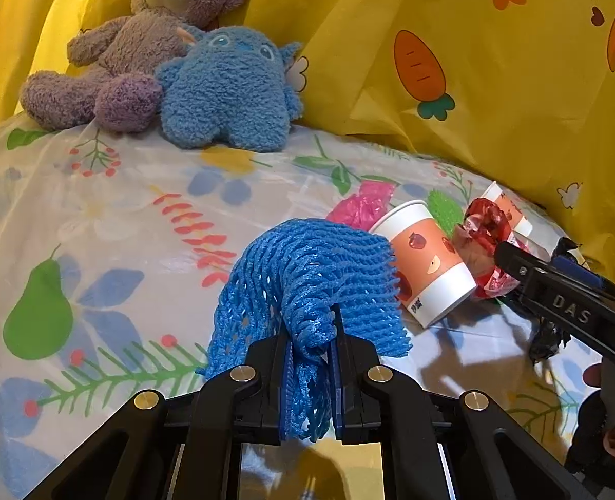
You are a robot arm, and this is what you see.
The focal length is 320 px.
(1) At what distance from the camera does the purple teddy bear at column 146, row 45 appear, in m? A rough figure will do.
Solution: 0.35 m.
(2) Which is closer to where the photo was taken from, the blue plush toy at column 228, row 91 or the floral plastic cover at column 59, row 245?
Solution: The floral plastic cover.
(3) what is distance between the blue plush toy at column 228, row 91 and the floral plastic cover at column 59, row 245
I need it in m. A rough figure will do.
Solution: 0.25 m.
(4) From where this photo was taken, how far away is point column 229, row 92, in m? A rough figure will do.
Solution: 0.33 m.
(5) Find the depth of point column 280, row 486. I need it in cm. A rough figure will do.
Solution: 12 cm.
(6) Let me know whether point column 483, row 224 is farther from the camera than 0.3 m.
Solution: Nope.
